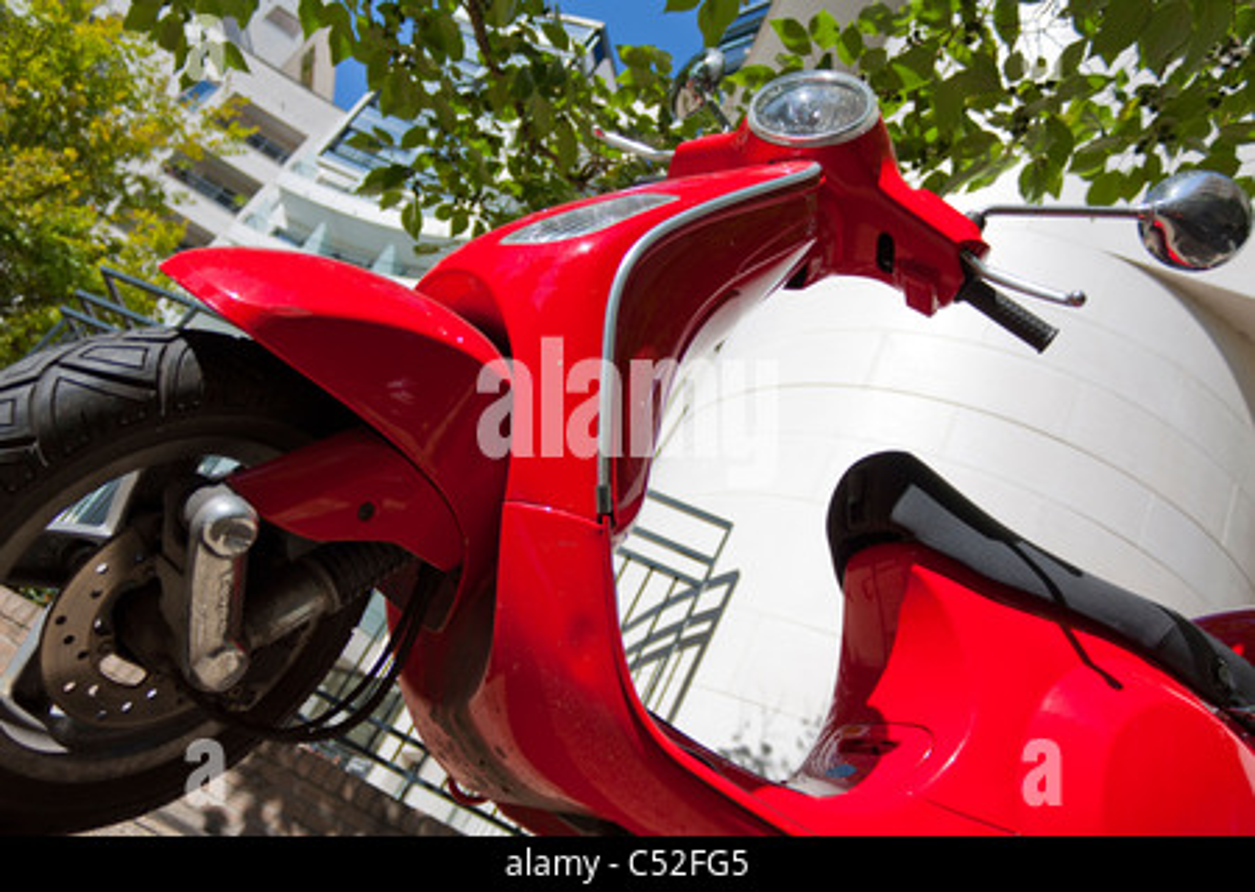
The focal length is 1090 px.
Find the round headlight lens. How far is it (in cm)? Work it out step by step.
Location: (812, 110)
Edge pixels: (751, 115), (877, 107)
Size in pixels = √((877 − 751)² + (115 − 107)²) = 126 px
True size ≈ 15.0 cm
Distance from the camera = focal length × true size ÷ size in pixels = 1090 × 15.0 ÷ 126 = 129.8 cm
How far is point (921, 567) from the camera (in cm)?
128.8
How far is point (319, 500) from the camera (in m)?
0.897
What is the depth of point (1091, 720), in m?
1.162
